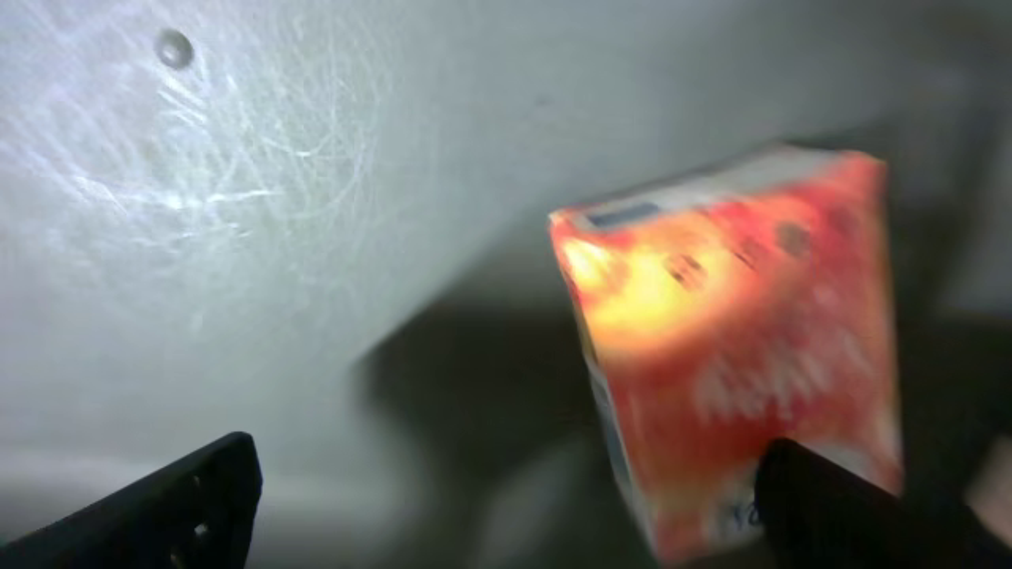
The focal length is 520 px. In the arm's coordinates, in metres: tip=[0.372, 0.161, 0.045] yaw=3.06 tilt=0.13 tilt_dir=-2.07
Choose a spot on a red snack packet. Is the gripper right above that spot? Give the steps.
Red snack packet: pixel (725, 266)
Where the gripper would land: (500, 402)
Offset right in the image: about 0.034 m
Offset up in the image: about 0.040 m
Image right, in the arm's axes = (cos(yaw), sin(yaw)) = (cos(3.06), sin(3.06)) = (-0.997, 0.082)
Image up, in the arm's axes = (-sin(yaw), cos(yaw)) = (-0.082, -0.997)
Move = offset right * image right + offset up * image up = 0.034 * (-0.997, 0.082) + 0.040 * (-0.082, -0.997) = (-0.037, -0.037) m
Target = tip + move = (0.372, 0.161) + (-0.037, -0.037) = (0.335, 0.124) m
Length of the move = sqrt((-0.037)^2 + (-0.037)^2) = 0.052 m
Lined up (within 0.02 m)? 0.052 >= 0.02, so no
